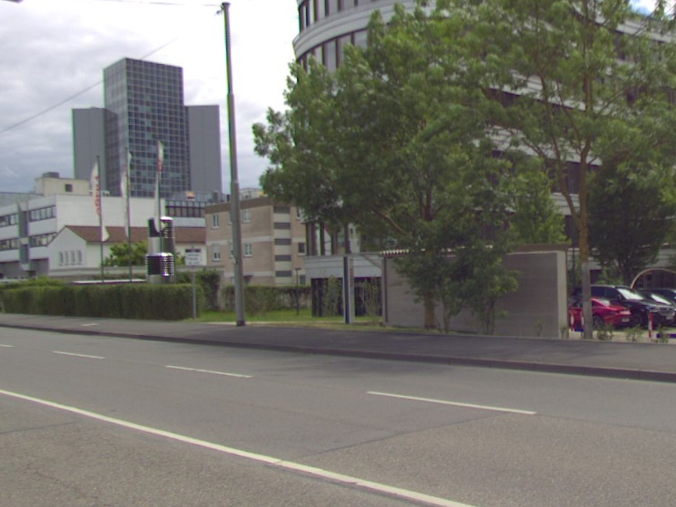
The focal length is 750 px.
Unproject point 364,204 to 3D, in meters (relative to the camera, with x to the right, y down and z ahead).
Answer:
(0.73, -1.22, 19.65)

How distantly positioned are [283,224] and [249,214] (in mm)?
3378

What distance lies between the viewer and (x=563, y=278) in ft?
64.8

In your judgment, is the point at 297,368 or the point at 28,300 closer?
the point at 297,368

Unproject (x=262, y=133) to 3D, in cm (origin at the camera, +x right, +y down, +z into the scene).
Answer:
(-220, -354, 2372)

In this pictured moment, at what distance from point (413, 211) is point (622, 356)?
370 inches

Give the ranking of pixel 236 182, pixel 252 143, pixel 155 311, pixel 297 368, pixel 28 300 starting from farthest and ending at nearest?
1. pixel 28 300
2. pixel 155 311
3. pixel 236 182
4. pixel 252 143
5. pixel 297 368

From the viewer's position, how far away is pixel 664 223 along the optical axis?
3744 cm

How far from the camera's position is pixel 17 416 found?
32.6ft

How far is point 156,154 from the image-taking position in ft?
115

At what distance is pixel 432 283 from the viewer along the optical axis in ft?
64.9

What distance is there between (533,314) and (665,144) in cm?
612

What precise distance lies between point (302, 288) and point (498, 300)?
44353 mm

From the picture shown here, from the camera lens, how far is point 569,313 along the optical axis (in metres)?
19.9

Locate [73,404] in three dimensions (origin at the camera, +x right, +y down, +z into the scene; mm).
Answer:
(-3450, 1963, 10785)

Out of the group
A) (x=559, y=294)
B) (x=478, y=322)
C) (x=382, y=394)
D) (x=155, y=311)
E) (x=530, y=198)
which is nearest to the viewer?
(x=382, y=394)

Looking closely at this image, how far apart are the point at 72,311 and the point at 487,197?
26.6 m

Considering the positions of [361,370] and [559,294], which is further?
[559,294]

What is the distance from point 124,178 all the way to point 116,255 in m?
41.2

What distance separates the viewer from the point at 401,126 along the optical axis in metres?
18.9

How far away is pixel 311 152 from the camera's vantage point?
75.9ft

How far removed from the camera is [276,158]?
23261 millimetres

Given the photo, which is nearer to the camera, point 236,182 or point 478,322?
point 478,322
